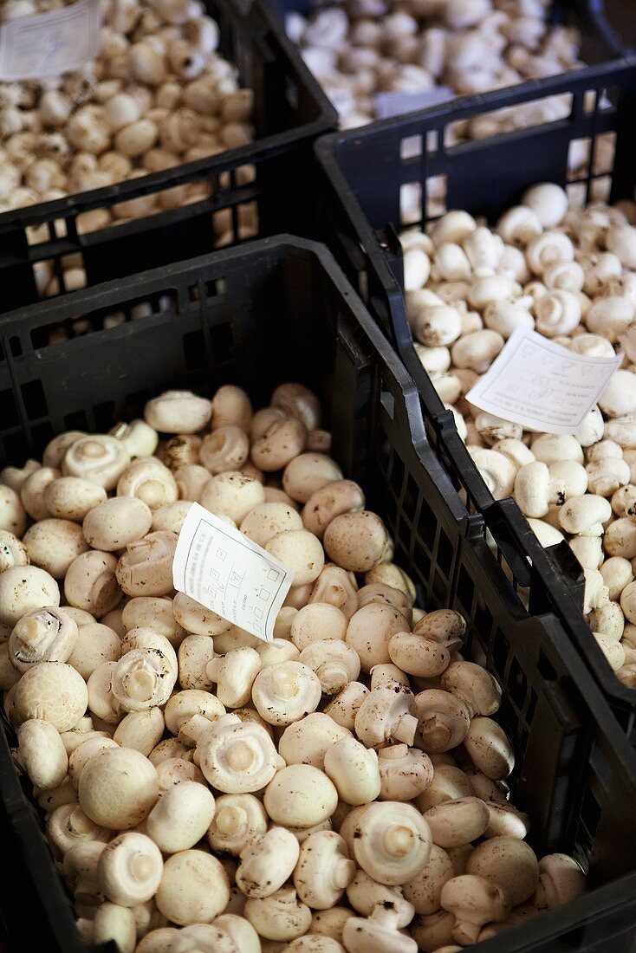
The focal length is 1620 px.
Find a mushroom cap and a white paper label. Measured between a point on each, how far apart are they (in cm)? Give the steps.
Mushroom cap: at (391, 841), depth ~ 88.0 cm
White paper label: at (542, 384), depth ~ 113.1 cm
Offset in the image plane ~ 28.8 cm
Depth offset = 113.1 - 88.0 = 25.1 cm
Distance = sqrt(offset in the image plane**2 + depth offset**2) = sqrt(28.8**2 + 25.1**2) = 38.2 cm
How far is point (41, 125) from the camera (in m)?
1.395
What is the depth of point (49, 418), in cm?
112.1
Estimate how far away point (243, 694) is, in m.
0.961
